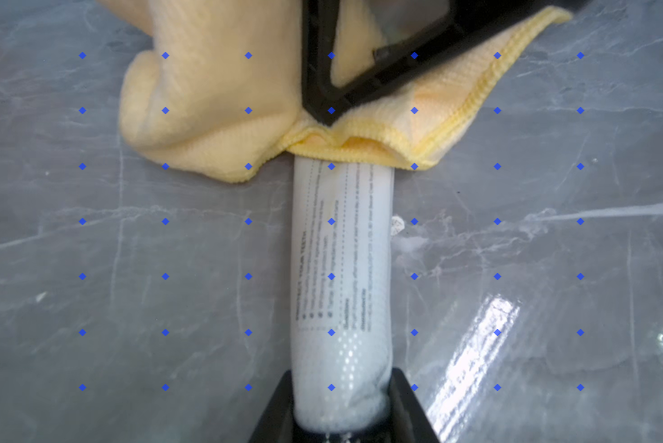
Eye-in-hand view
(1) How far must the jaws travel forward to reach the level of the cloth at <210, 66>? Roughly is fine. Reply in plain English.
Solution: About 1 inch, forward only.
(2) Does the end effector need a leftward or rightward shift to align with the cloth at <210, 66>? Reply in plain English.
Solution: Left, judging by the image.
